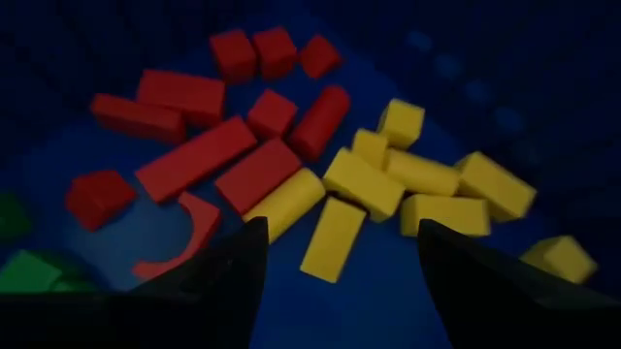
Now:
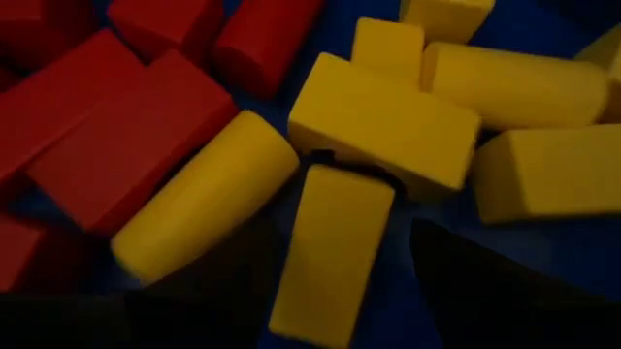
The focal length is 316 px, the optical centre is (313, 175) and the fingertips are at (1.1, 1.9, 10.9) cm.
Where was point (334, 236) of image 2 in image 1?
[336, 229]
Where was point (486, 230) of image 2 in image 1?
[403, 238]
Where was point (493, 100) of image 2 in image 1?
[412, 180]
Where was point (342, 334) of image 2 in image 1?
[334, 273]
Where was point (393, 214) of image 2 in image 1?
[364, 224]
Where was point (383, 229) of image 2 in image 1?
[358, 230]
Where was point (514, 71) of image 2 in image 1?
[422, 169]
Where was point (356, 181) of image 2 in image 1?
[348, 206]
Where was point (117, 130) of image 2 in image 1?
[252, 170]
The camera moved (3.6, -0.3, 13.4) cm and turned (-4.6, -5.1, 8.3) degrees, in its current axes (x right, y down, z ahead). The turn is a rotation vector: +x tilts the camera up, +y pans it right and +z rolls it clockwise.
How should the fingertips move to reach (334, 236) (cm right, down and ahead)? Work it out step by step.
In image 1: (336, 229)
Lens distortion: small
With the camera's turn undone = (336, 229) rotated by (4.6, 5.1, -8.3) degrees = (370, 198)
Shift in y = 198 - 236 = -38 px
Pixels from centre = 198 - 175 = 23 px
Depth = (focal length * move down - pixels from centre * move ahead) / shift = (316 * (-0.3) - 23 * 13.4) / (-38) = (-94.8 - 308.2) / (-38) = -403 / (-38) = 10.6 cm
Right of the camera = (x - centre x) * depth / focal length = (334 - 313) * 10.6 / 316 = 0.7 cm
Down from the camera = (y - centre y) * depth / focal length = (236 - 175) * 10.6 / 316 = 2.0 cm
From the fingertips = (right, down, depth) - fingertips = (0.7, 2.0, 10.6) - (1.1, 1.9, 10.9) = (-0.4, 0.1, -0.3) cm
Between the fingers? yes
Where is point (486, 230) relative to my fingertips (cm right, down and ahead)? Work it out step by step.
In image 1: (403, 238)
Lens distortion: small
With the camera's turn undone = (403, 238) rotated by (4.6, 5.1, -8.3) degrees = (440, 198)
Shift in x = 440 - 486 = -46 px
Pixels from centre = 440 - 313 = 127 px
Depth = (focal length * move right - pixels from centre * move ahead) / shift = (316 * 3.6 - 127 * 13.4) / (-46) = (1137.6 - 1701.8) / (-46) = -564.2 / (-46) = 12.3 cm
Right of the camera = (x - centre x) * depth / focal length = (486 - 313) * 12.3 / 316 = 6.7 cm
Down from the camera = (y - centre y) * depth / focal length = (230 - 175) * 12.3 / 316 = 2.1 cm
From the fingertips = (right, down, depth) - fingertips = (6.7, 2.1, 12.3) - (1.1, 1.9, 10.9) = (5.6, 0.2, 1.4) cm
Between the fingers? no
